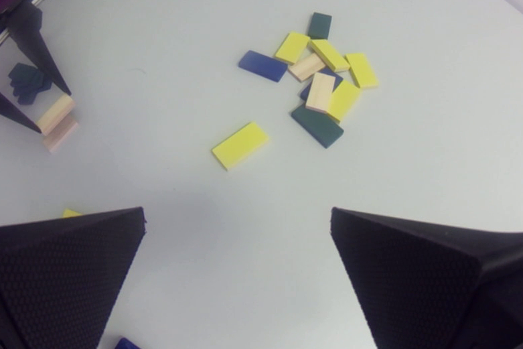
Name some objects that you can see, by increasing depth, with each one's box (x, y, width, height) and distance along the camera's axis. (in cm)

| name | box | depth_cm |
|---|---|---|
| yellow block | [212, 122, 57, 48] | 23.8 |
| dark green block | [291, 103, 53, 45] | 24.3 |
| yellow block | [327, 80, 34, 43] | 25.6 |
| yellow block | [345, 53, 33, 35] | 26.8 |
| blue block | [238, 50, 50, 32] | 27.6 |
| yellow block | [310, 39, 40, 33] | 28.1 |
| yellow block | [274, 31, 36, 33] | 28.6 |
| dark green block | [307, 13, 24, 27] | 30.4 |

